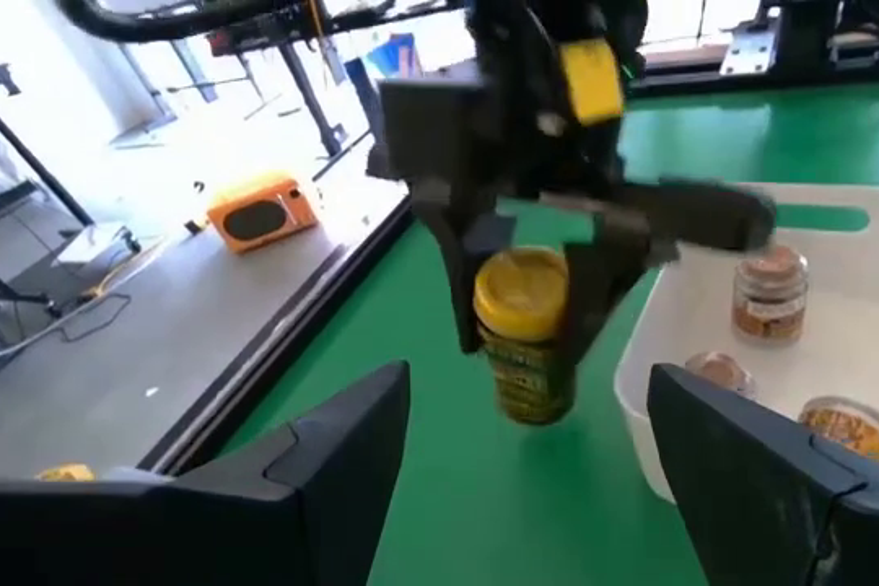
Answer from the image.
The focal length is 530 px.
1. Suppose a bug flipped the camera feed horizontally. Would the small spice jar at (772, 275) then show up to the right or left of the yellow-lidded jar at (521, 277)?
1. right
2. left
2
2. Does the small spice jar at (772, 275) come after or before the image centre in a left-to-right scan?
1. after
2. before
1
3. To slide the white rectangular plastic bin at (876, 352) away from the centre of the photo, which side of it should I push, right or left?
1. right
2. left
2
